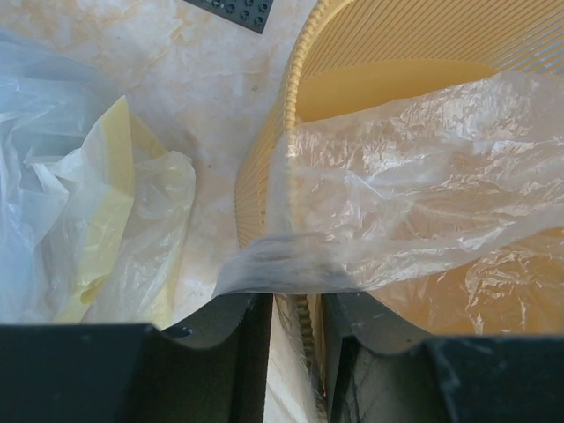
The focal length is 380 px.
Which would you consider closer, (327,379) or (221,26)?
(327,379)

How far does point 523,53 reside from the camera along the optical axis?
0.711ft

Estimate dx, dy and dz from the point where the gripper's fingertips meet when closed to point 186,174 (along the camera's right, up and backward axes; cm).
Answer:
(-9.5, 5.5, -21.5)

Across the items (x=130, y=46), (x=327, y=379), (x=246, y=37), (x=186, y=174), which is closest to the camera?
(x=327, y=379)

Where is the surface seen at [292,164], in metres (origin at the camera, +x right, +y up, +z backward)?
(0.003, 0.016, -0.126)

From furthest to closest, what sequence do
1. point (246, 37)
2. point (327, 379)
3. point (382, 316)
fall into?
point (246, 37), point (327, 379), point (382, 316)

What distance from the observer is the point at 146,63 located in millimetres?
398

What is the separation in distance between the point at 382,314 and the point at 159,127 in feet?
1.191

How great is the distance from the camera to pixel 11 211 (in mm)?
210

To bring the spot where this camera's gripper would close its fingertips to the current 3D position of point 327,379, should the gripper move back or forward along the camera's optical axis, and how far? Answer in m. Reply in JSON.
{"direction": "back", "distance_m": 0.038}

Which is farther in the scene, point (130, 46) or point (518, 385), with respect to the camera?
point (130, 46)

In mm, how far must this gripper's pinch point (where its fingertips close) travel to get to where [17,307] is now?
185

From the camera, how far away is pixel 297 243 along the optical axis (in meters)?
0.115

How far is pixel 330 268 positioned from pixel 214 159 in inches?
12.53

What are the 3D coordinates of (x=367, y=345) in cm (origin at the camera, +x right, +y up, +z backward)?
(1.5, -2.3, -6.5)

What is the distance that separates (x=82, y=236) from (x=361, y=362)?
0.889 ft

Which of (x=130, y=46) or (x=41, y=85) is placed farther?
(x=130, y=46)

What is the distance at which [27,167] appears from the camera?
0.216m

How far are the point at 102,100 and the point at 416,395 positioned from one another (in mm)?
276

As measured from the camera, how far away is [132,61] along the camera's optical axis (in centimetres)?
39.5

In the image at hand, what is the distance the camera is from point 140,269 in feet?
1.242

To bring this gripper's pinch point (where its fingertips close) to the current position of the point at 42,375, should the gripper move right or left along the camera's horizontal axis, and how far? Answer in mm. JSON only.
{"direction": "left", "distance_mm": 25}

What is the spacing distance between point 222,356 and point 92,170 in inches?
8.26

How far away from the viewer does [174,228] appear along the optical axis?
0.399m

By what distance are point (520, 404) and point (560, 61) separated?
256mm

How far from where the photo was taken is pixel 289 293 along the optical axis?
0.365 feet

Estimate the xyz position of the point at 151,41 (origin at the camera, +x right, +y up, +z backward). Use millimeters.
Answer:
(-136, 177, -400)
